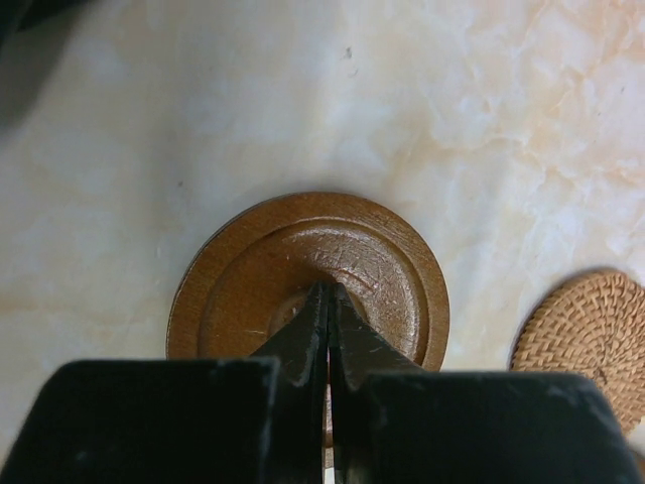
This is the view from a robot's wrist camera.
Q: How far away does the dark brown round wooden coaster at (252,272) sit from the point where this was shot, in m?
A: 0.143 m
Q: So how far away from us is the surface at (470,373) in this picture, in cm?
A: 3.4 cm
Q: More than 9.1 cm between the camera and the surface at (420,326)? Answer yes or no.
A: Yes
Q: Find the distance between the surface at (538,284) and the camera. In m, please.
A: 0.187 m
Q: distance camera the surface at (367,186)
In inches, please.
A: 6.2 in
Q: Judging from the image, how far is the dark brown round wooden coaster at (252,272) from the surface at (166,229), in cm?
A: 3.4 cm
